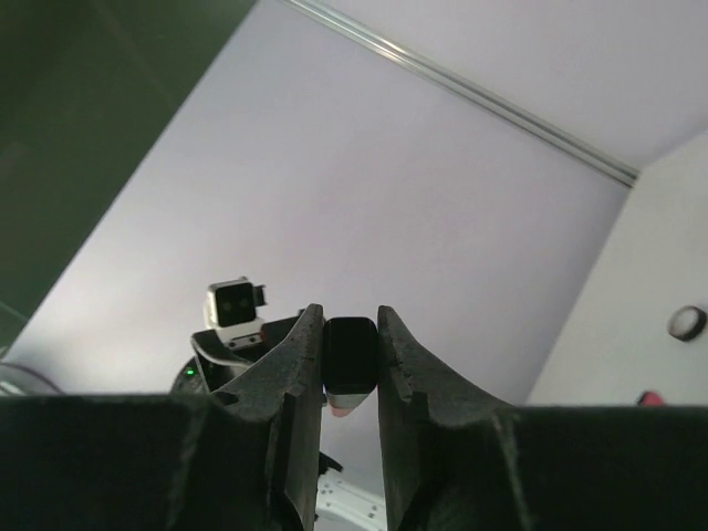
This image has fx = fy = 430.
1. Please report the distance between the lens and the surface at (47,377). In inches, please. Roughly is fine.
33
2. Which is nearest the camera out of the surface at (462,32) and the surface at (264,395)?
surface at (264,395)
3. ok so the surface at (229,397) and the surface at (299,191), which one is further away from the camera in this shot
surface at (299,191)
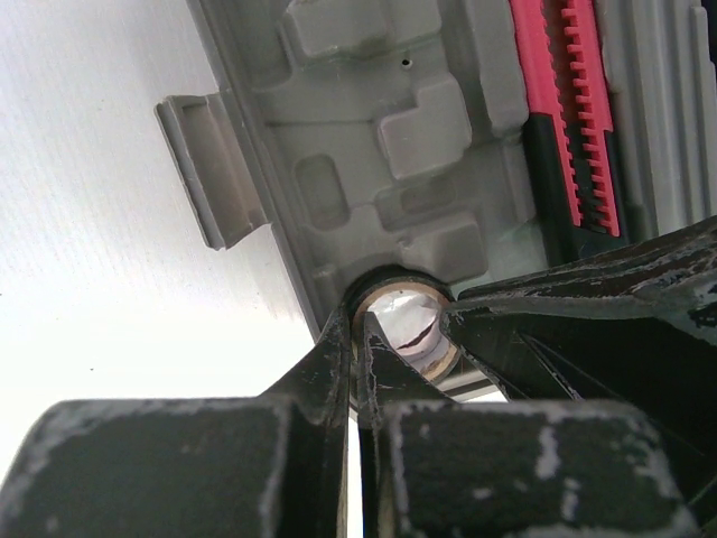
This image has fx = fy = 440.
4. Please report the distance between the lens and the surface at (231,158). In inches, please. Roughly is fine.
5
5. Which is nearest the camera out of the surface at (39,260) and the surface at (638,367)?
surface at (638,367)
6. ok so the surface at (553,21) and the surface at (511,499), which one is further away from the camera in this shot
surface at (553,21)
